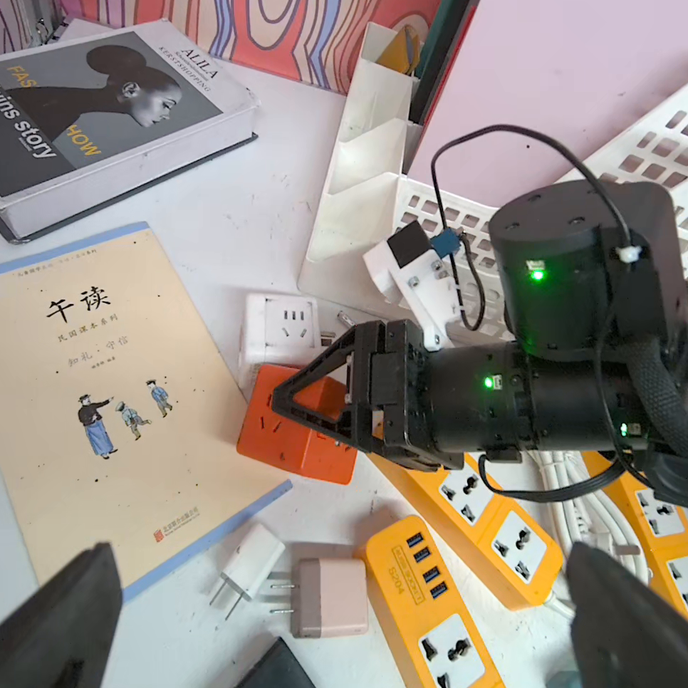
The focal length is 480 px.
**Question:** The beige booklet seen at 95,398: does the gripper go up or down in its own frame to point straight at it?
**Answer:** It's down in the gripper's frame.

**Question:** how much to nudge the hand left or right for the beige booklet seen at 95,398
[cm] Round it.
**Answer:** 18 cm left, more or less.

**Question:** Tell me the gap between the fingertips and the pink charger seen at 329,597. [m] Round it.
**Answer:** My estimate: 0.24 m.

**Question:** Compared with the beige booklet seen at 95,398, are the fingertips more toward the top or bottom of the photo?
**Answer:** The fingertips are nearer the bottom of the photo than the beige booklet seen at 95,398.

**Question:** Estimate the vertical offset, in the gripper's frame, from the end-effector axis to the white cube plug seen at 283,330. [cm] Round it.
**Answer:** It's 9 cm down in the gripper's frame.

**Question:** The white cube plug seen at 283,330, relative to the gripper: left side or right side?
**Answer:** Left, that's it.

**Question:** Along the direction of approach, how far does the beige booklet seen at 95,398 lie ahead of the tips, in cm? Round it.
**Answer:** Roughly 22 cm ahead of the tips.

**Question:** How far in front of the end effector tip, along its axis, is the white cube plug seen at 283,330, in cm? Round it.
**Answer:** Approximately 25 cm.

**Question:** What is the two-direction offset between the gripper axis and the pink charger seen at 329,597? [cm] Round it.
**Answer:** Go 1 cm left and 20 cm down.

